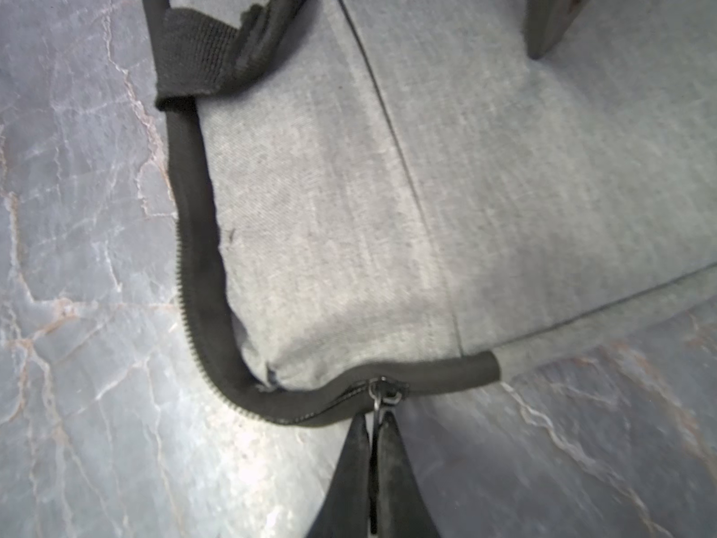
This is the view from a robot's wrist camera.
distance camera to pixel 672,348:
107 millimetres
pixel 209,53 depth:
131 millimetres
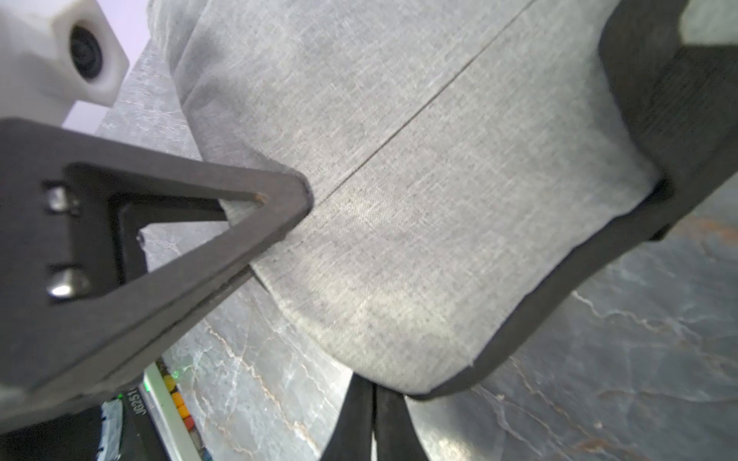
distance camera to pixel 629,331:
98 millimetres
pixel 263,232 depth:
81 millimetres
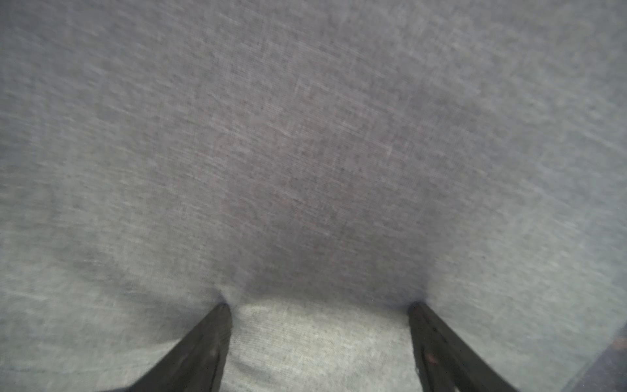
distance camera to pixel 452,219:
87 millimetres
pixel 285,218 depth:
88 millimetres
